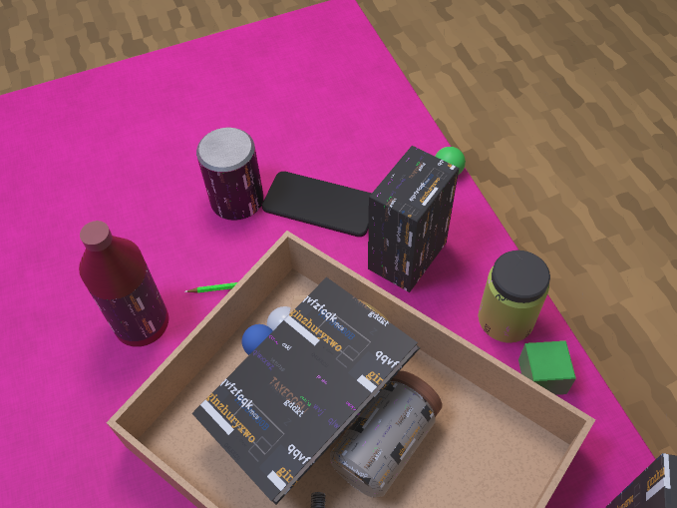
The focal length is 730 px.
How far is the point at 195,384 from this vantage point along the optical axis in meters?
0.854

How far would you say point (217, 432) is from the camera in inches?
29.59

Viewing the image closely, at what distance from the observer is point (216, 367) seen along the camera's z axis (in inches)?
34.07

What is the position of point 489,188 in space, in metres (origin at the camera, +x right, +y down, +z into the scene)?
(0.391, -0.171, 1.913)

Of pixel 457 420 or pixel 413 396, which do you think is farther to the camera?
pixel 457 420

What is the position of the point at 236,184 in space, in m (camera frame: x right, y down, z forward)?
(-0.129, -0.088, 0.921)

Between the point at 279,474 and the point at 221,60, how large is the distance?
706 mm

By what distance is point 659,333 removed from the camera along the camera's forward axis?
1.673m

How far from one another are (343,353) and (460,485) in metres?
0.191

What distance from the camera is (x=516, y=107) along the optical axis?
6.783 feet

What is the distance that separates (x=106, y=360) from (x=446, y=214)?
17.56 inches

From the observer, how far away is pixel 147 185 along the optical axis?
40.36 inches

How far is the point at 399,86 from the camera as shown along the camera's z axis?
1.118 metres

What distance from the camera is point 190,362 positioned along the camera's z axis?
32.82 inches

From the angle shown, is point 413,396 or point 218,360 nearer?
point 413,396

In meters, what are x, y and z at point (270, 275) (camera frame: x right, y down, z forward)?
(-0.083, 0.027, 0.895)

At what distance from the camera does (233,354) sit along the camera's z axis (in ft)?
2.868

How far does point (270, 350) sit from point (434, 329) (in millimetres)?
181

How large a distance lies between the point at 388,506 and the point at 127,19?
1.997 m

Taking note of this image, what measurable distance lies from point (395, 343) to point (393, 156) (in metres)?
0.376
